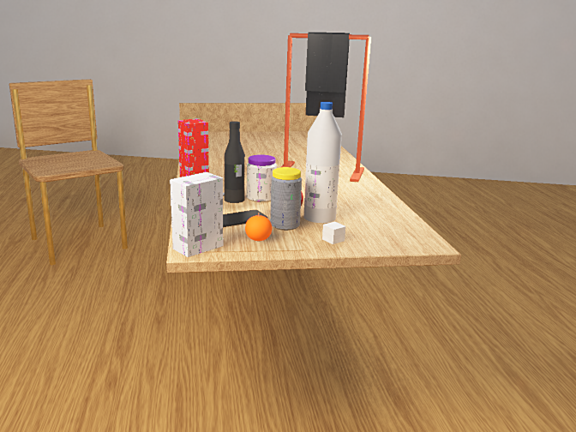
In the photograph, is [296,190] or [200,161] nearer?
[296,190]

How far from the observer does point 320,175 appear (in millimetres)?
1429

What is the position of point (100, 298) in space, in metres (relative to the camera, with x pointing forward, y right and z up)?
(2.385, -0.828, -0.366)

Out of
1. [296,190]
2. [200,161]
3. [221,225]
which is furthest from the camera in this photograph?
[200,161]

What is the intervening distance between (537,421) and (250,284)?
1.289 metres

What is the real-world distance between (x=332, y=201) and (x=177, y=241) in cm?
44.0

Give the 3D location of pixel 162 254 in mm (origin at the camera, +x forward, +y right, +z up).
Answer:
(2857, -660, -201)

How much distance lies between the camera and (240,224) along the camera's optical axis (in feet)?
4.694

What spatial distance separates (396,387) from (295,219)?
0.847m

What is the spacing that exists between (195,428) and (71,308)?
935mm

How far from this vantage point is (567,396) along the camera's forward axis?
75.26 inches

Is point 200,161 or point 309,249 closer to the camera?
point 309,249

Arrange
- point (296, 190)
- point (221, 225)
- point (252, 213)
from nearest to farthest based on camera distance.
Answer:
1. point (221, 225)
2. point (296, 190)
3. point (252, 213)

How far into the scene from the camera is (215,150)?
2.216m

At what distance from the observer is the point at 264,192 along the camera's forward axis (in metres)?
1.594

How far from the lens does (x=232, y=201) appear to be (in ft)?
5.222

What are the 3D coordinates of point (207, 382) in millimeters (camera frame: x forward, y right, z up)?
(1875, -278, -573)

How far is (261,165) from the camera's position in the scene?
5.145 ft

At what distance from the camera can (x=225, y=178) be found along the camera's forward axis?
62.16 inches

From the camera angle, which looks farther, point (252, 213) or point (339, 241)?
point (252, 213)

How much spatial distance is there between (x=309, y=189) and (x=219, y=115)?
4.005ft

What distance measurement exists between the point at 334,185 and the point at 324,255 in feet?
0.809

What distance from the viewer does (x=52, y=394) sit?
5.815ft
